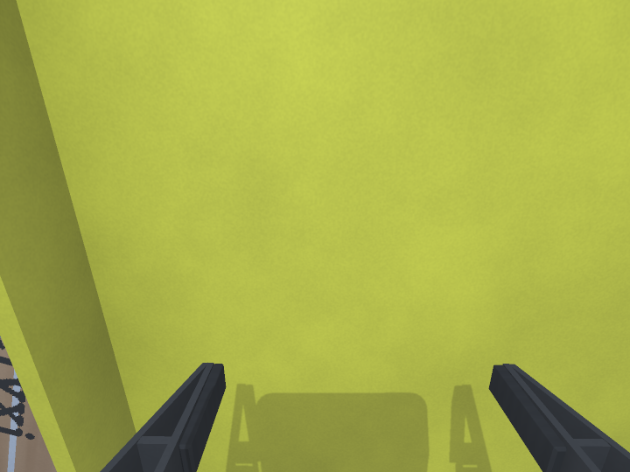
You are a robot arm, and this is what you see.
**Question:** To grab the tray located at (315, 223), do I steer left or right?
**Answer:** left

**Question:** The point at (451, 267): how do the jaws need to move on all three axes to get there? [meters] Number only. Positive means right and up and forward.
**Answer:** (+0.029, +0.020, +0.021)

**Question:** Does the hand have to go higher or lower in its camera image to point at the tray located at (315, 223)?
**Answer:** up

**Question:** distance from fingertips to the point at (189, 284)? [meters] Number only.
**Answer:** 0.055

